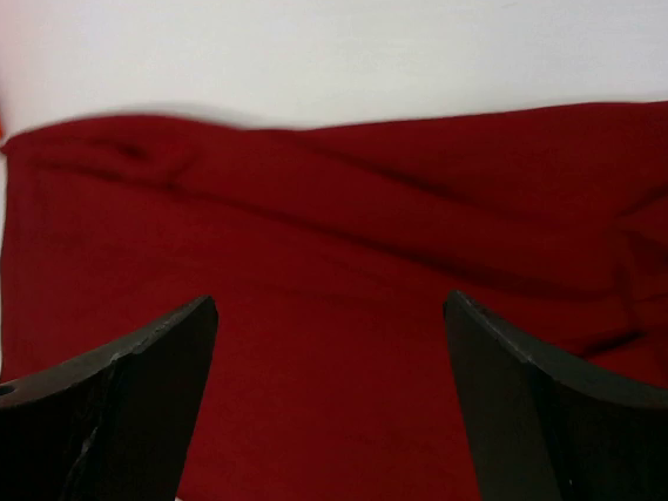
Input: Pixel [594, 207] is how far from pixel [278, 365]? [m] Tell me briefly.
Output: I get 0.210 m.
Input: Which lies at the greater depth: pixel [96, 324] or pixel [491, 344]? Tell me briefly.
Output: Pixel [96, 324] is farther.
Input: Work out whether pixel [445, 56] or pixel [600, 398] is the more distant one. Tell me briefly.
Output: Farther: pixel [445, 56]
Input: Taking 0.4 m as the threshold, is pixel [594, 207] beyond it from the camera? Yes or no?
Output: no
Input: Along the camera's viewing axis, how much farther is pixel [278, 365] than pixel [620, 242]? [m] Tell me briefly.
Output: Looks like 0.096 m.
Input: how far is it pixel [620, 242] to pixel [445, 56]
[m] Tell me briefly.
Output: Looks like 0.129 m.
